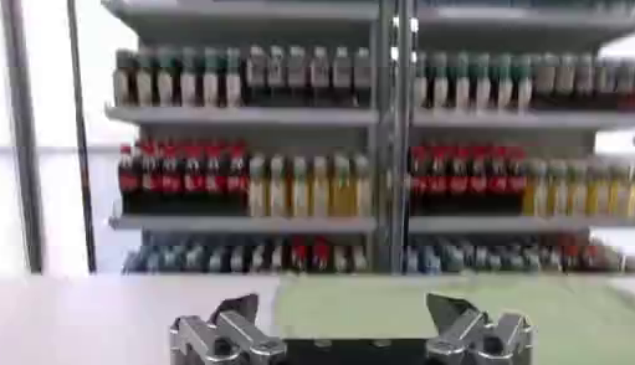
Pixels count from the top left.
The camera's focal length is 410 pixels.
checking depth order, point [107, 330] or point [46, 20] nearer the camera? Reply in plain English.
Out of point [107, 330] and point [46, 20], closest to the camera is point [107, 330].
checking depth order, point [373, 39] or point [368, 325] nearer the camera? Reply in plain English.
Out of point [373, 39] and point [368, 325], closest to the camera is point [368, 325].
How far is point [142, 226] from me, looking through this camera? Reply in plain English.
The distance from the camera to point [142, 226] is 4.4 ft.
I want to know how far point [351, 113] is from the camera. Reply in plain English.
From where the picture was taken, point [351, 113] is about 4.5 ft away.
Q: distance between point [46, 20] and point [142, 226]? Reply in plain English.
In the real scene, point [46, 20] and point [142, 226] are separated by 3.9 ft, point to point.
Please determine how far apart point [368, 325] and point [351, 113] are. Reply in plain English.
The actual distance between point [368, 325] and point [351, 113] is close to 3.1 ft.
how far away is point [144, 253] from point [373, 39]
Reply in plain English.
A straight line from point [373, 39] to point [144, 253] would be 3.7 ft long.
